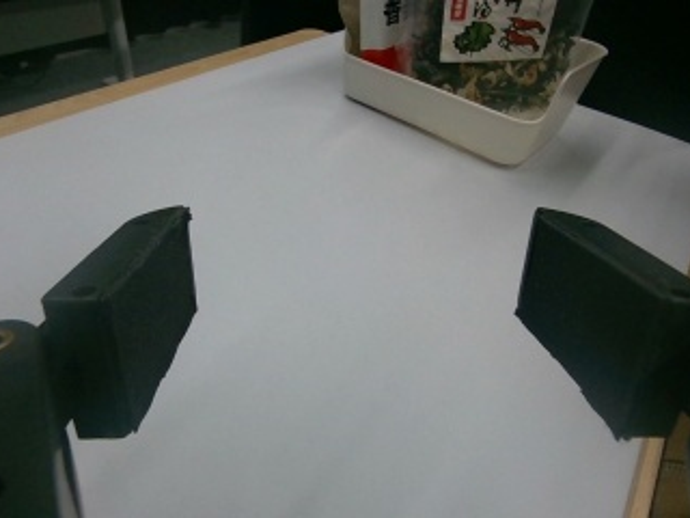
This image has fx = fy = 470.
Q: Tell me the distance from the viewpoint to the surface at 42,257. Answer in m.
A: 0.292 meters
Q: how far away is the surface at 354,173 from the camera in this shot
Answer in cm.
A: 41.3 centimeters
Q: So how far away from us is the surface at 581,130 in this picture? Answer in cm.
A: 54.2 centimeters
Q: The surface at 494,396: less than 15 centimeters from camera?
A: no
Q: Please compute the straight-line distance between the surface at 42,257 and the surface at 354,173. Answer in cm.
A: 24.7 centimeters
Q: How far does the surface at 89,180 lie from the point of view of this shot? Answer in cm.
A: 35.9 centimeters
